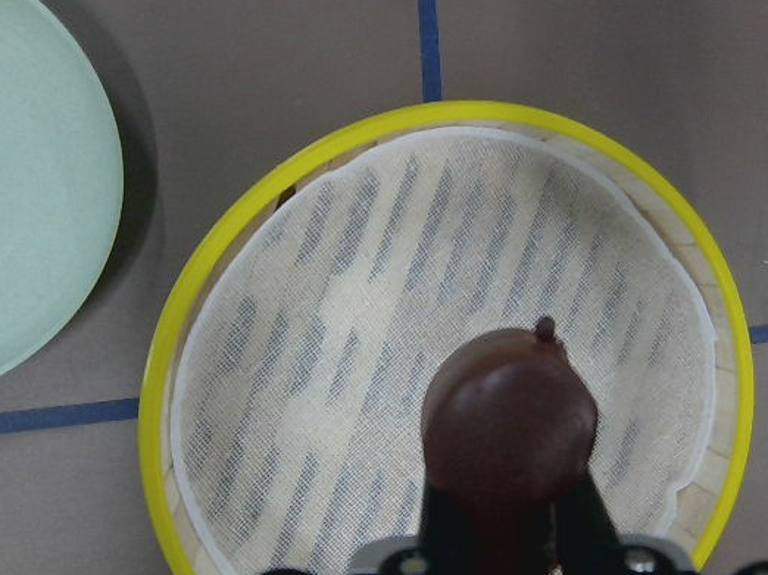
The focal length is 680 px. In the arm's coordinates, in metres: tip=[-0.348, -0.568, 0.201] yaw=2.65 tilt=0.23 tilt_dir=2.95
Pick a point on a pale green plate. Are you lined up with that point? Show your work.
Pale green plate: at (49, 141)
Going straight down, the gripper lands at: (506, 506)
Error right in the image ≈ -0.157 m
Error up in the image ≈ 0.109 m
Image right, in the arm's axes = (cos(yaw), sin(yaw)) = (cos(2.65), sin(2.65)) = (-0.882, 0.472)
Image up, in the arm's axes = (-sin(yaw), cos(yaw)) = (-0.472, -0.882)
Move = error right × image right + error up × image up = -0.157 × (-0.882, 0.472) + 0.109 × (-0.472, -0.882) = (0.087, -0.170) m
Goal = tip + move = (-0.348, -0.568) + (0.087, -0.170) = (-0.261, -0.738) m
Distance to move = √(0.087² + (-0.170)²) = 0.191 m
Lined up (within 0.02 m)? 0.191 ≥ 0.02, so no
